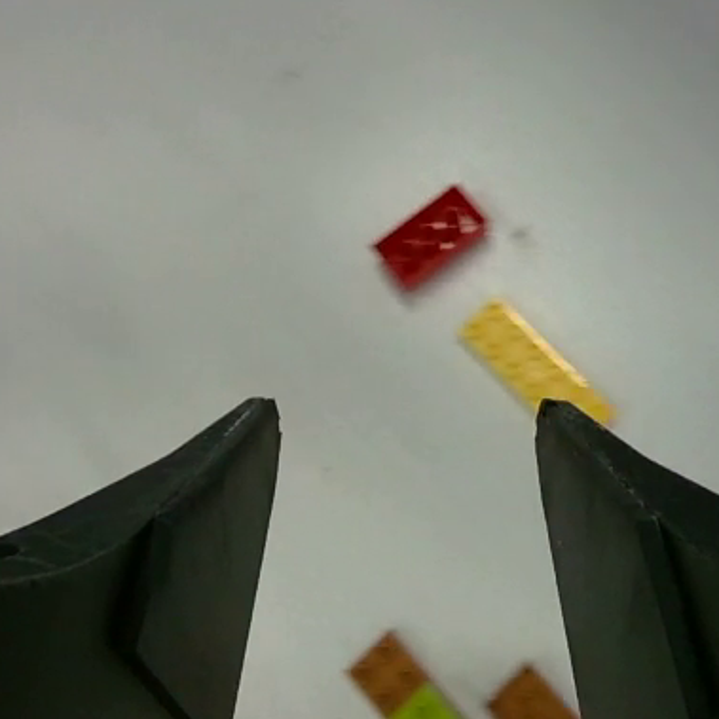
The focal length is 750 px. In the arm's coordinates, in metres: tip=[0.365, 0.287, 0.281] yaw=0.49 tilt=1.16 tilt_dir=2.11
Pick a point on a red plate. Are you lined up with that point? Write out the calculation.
Red plate: at (433, 236)
Where the gripper would land if it went straight down: (477, 496)
Offset right in the picture ≈ -0.020 m
Offset up in the picture ≈ 0.147 m
Picture right, in the arm's axes = (cos(yaw), sin(yaw)) = (cos(0.49), sin(0.49)) = (0.882, 0.471)
Picture up, in the arm's axes = (-sin(yaw), cos(yaw)) = (-0.471, 0.882)
Move = offset right × picture right + offset up × picture up = -0.020 × (0.882, 0.471) + 0.147 × (-0.471, 0.882) = (-0.087, 0.120) m
Goal = tip + move = (0.365, 0.287) + (-0.087, 0.120) = (0.278, 0.407) m
Distance to move = √((-0.087)² + 0.120²) = 0.148 m
Lined up (within 0.02 m)? 0.148 ≥ 0.02, so no
